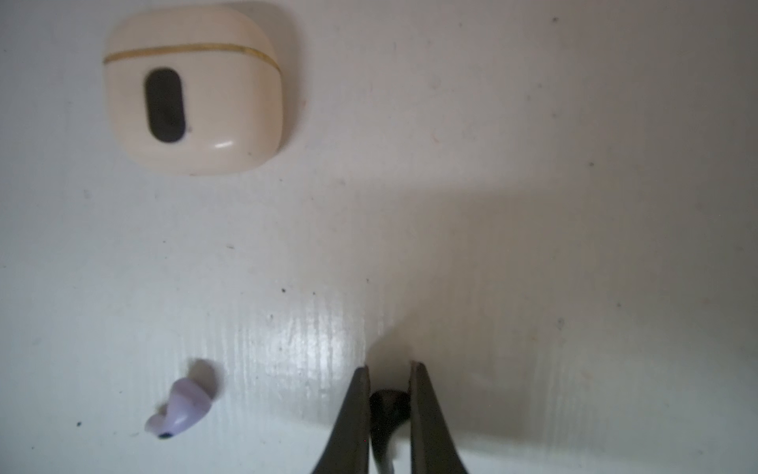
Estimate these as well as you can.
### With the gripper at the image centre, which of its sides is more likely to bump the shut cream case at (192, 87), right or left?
Left.

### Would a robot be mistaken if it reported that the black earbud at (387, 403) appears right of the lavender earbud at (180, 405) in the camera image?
No.

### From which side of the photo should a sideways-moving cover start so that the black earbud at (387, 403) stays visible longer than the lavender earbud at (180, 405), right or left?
Left.

